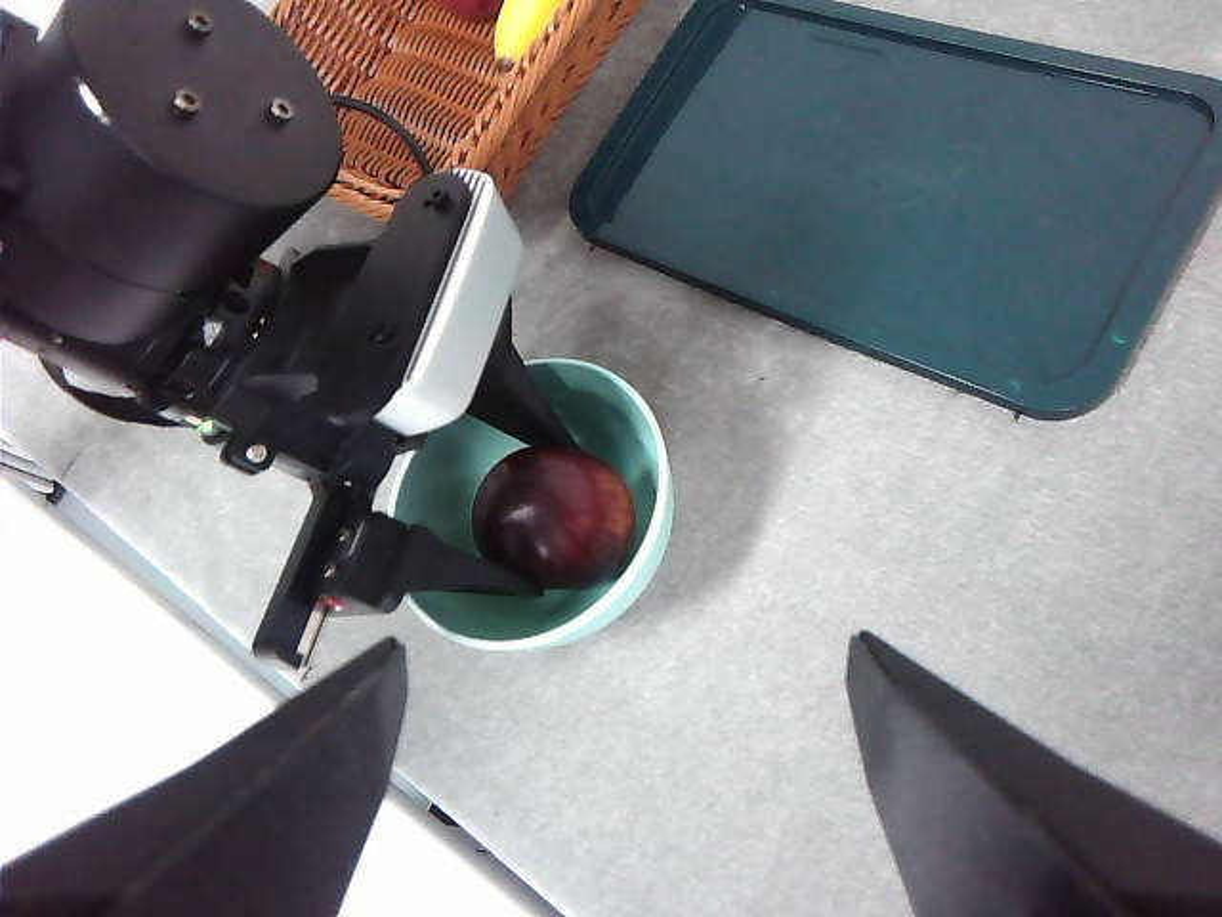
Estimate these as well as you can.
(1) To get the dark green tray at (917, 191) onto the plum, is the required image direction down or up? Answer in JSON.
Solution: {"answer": "down"}
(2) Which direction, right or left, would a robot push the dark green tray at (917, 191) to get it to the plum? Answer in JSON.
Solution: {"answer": "left"}
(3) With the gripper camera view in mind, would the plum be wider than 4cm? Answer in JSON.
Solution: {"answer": true}
